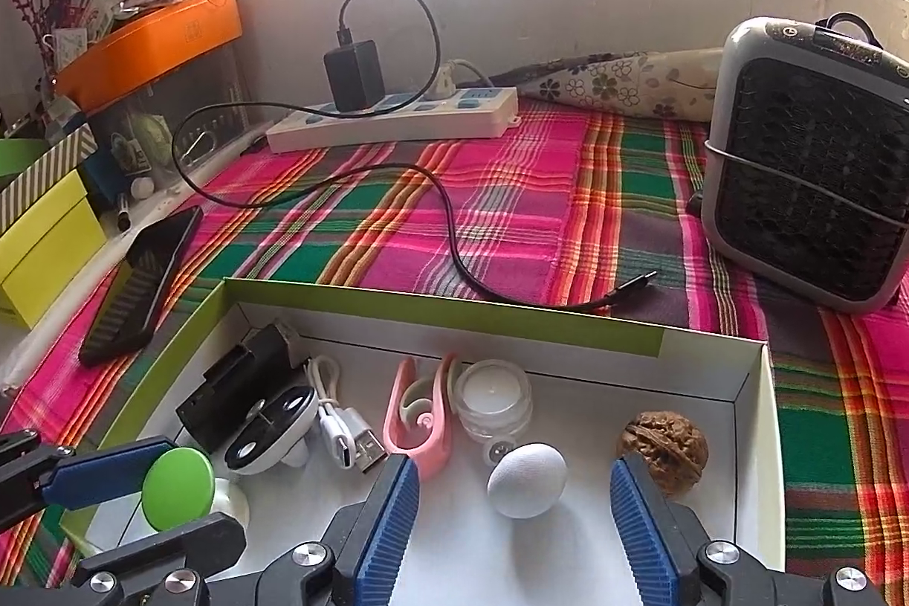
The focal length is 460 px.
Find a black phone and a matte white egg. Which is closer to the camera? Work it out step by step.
Black phone: pixel (127, 316), depth ≈ 23.0 cm
Matte white egg: pixel (528, 480), depth ≈ 13.2 cm
Comparison: 13.2 < 23.0
Closer: matte white egg
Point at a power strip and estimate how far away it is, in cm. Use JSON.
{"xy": [470, 114], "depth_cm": 34.2}
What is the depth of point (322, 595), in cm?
7.0
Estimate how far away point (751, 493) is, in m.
0.13
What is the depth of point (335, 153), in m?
0.38
